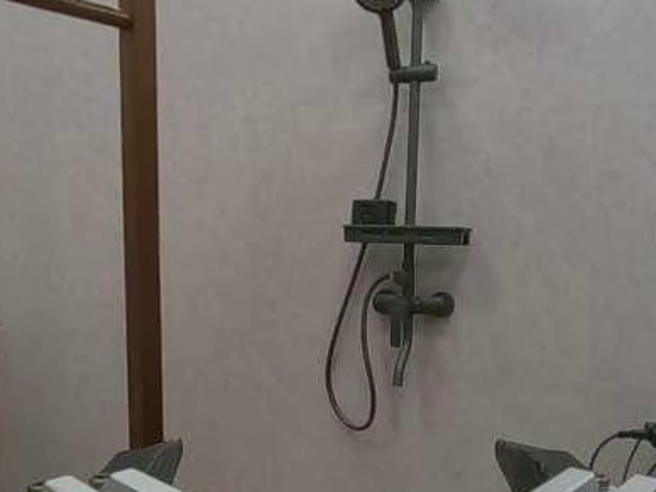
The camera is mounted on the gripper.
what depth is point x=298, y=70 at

About 172 centimetres

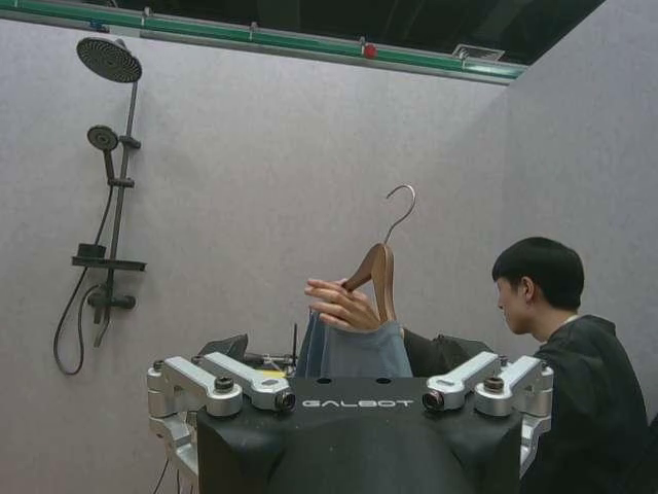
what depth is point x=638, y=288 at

About 122 centimetres

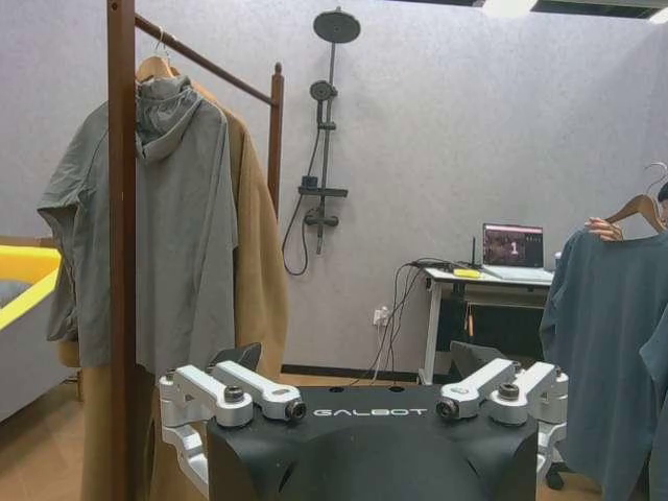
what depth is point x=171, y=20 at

About 228 centimetres

